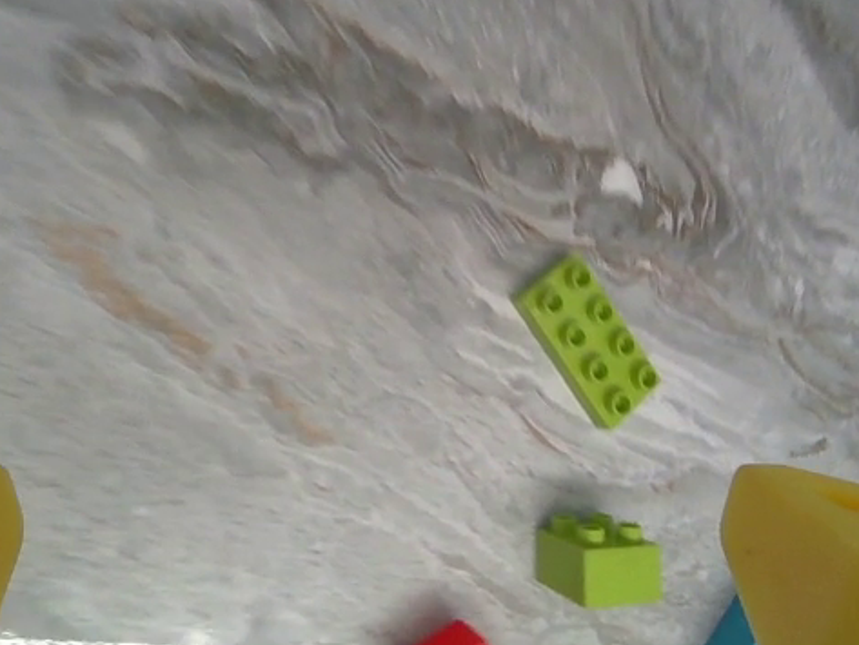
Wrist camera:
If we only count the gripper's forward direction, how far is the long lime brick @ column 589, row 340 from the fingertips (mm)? 164 mm.
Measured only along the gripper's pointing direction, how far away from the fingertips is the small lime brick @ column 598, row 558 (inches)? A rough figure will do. 4 in.
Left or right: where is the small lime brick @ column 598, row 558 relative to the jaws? Right.
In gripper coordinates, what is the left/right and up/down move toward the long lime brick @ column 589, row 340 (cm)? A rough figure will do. Right: 9 cm / down: 8 cm.
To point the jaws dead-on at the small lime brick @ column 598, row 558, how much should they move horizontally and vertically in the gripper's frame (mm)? Right: 79 mm / down: 131 mm.
